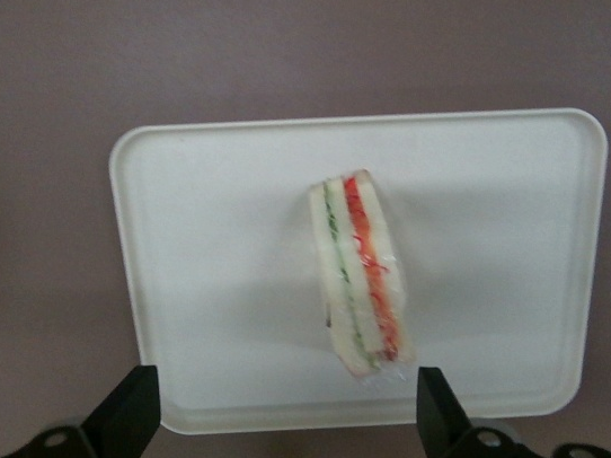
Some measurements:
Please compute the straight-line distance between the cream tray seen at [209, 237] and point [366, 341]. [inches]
about 6.0 in
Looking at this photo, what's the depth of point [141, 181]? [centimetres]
about 34.7 cm
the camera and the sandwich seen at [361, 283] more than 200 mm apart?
yes
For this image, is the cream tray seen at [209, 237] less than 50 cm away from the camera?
yes
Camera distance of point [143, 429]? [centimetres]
about 13.8 cm
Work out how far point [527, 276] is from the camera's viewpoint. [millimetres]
about 360 mm
